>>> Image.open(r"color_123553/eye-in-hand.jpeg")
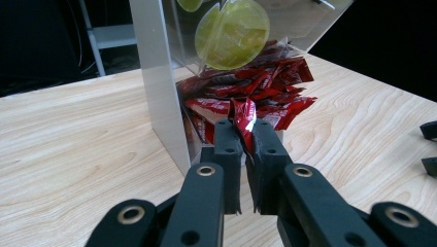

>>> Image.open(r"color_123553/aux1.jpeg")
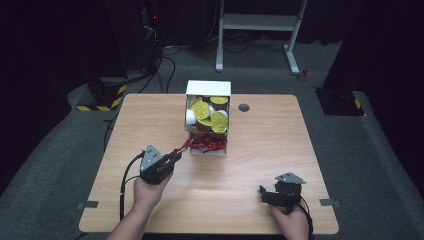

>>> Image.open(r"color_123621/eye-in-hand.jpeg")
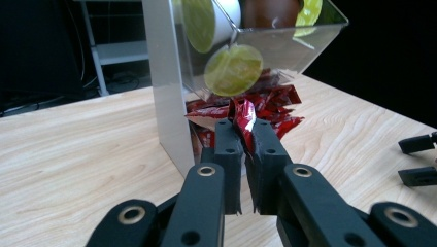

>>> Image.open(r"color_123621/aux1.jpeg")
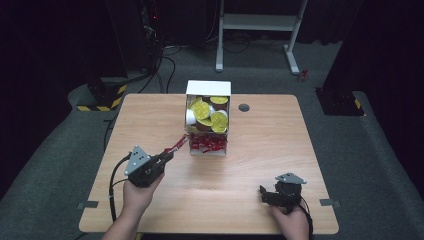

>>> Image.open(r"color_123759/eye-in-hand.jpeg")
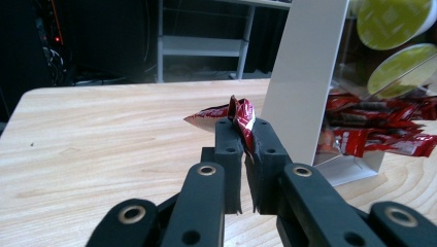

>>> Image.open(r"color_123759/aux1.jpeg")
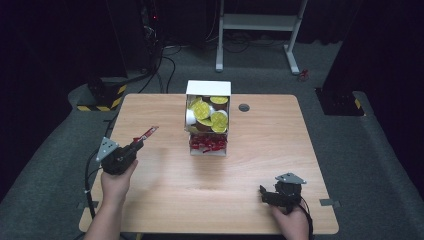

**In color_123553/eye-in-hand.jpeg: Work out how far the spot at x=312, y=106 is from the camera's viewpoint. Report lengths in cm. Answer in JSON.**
{"estimate_cm": 38.7}

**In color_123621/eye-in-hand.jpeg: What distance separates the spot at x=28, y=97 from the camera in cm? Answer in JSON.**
{"estimate_cm": 163.8}

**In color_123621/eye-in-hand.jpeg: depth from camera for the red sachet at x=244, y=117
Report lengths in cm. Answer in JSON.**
{"estimate_cm": 10.5}

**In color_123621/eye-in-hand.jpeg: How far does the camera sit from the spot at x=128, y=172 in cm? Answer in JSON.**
{"estimate_cm": 30.0}

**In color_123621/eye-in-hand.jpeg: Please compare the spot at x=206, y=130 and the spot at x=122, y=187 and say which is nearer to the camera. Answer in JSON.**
{"estimate": "spot at x=206, y=130"}

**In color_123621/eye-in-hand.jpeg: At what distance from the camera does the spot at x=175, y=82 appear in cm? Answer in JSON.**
{"estimate_cm": 22.9}

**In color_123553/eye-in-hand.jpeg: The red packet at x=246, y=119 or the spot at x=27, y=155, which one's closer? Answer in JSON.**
{"estimate": "red packet at x=246, y=119"}

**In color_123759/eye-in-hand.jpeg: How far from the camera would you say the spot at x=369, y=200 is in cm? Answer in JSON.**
{"estimate_cm": 27.6}

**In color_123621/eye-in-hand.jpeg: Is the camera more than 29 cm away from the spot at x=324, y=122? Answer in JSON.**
{"estimate": true}

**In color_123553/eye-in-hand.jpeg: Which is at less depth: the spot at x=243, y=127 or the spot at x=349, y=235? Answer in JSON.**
{"estimate": "spot at x=349, y=235"}

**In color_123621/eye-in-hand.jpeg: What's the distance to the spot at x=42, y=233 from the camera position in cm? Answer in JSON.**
{"estimate_cm": 22.5}

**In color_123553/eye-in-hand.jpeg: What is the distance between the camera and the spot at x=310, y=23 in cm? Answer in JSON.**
{"estimate_cm": 17.1}

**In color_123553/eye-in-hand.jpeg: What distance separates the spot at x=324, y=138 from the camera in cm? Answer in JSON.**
{"estimate_cm": 32.1}

